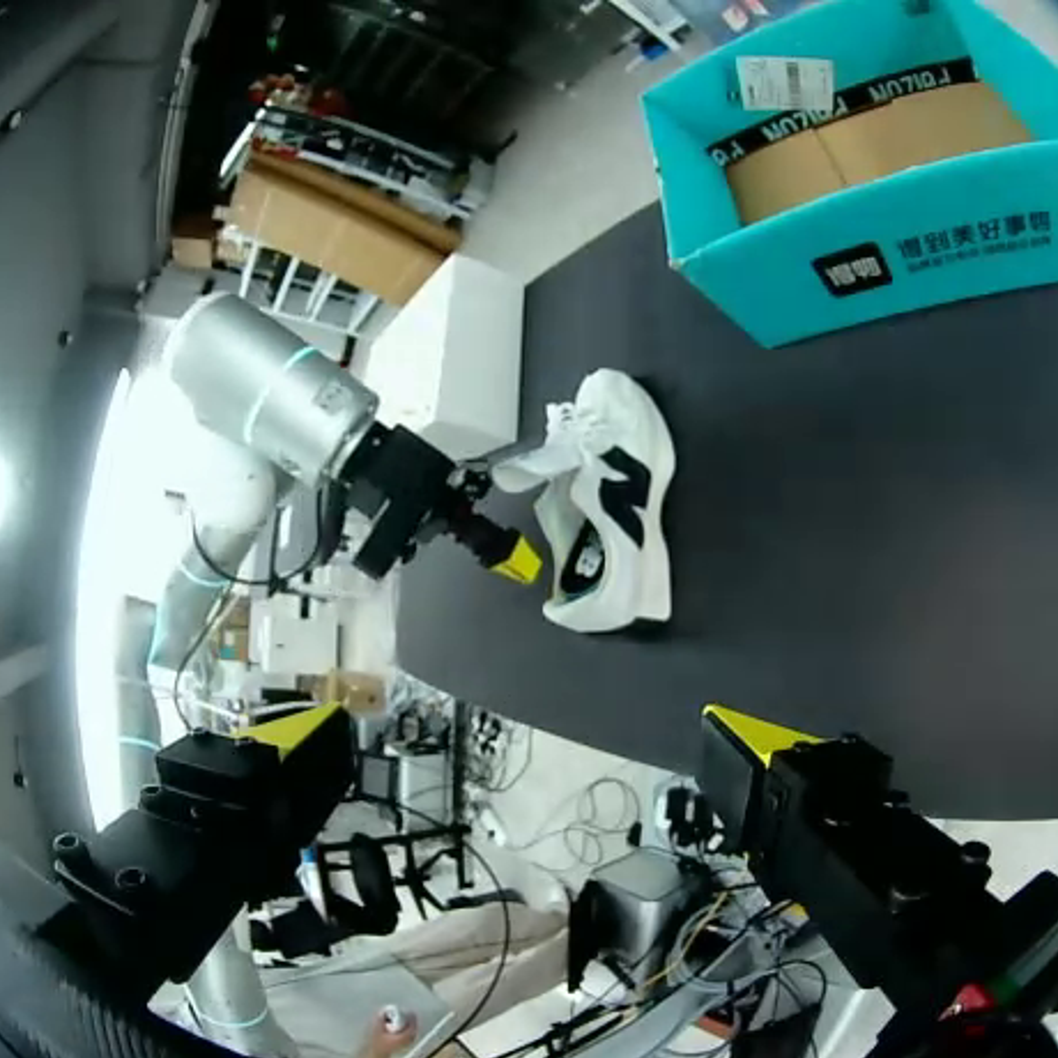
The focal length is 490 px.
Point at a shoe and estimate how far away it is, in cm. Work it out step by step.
Position in the image: (603, 461)
Endpoints: (563, 406), (642, 617)
Size in the image = √((642 − 563)² + (617 − 406)²) = 225 px
True size ≈ 23.5 cm
Distance = focal length × true size ÷ size in the image = 490 × 23.5 ÷ 225 = 51.2 cm
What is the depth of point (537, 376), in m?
0.706
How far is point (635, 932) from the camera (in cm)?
85.9
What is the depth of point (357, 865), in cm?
200.8
